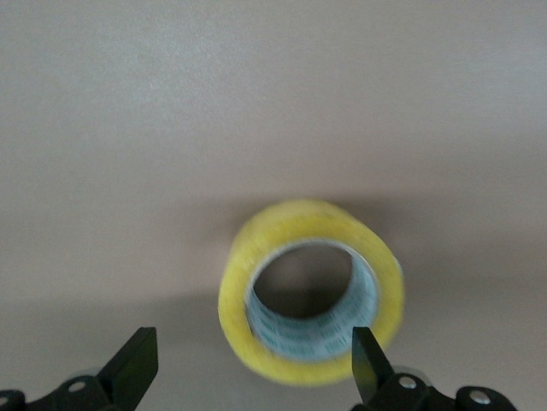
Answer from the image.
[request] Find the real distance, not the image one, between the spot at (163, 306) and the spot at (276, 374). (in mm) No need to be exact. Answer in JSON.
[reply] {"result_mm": 93}
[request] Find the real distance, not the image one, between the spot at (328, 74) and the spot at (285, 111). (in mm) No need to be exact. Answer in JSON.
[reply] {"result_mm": 36}
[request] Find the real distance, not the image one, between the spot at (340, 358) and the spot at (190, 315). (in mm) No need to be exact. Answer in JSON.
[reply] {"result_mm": 107}
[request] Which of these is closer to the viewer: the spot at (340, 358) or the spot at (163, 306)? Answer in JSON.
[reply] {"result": "spot at (340, 358)"}
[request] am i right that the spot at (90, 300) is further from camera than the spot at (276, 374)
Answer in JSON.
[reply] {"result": true}
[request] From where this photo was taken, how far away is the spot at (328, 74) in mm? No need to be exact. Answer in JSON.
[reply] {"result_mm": 207}
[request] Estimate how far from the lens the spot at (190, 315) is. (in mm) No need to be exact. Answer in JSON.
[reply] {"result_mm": 232}
